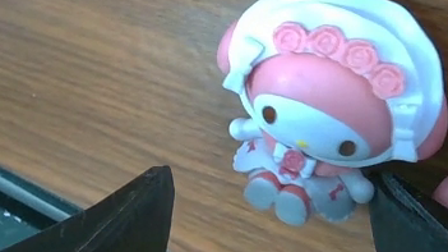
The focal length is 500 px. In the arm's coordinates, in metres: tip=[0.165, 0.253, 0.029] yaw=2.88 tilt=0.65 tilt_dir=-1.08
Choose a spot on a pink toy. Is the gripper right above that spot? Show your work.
Pink toy: at (332, 69)
Where the gripper would land: (268, 176)
Offset right in the image: about 0.025 m
Offset up in the image: about 0.043 m
Image right, in the arm's axes = (cos(yaw), sin(yaw)) = (cos(2.88), sin(2.88)) = (-0.966, 0.259)
Image up, in the arm's axes = (-sin(yaw), cos(yaw)) = (-0.259, -0.966)
Move = offset right * image right + offset up * image up = 0.025 * (-0.966, 0.259) + 0.043 * (-0.259, -0.966) = (-0.035, -0.035) m
Target = tip + move = (0.165, 0.253) + (-0.035, -0.035) = (0.130, 0.218) m
Length of the move = sqrt((-0.035)^2 + (-0.035)^2) = 0.049 m
Lined up (within 0.02 m)? 0.049 >= 0.02, so no
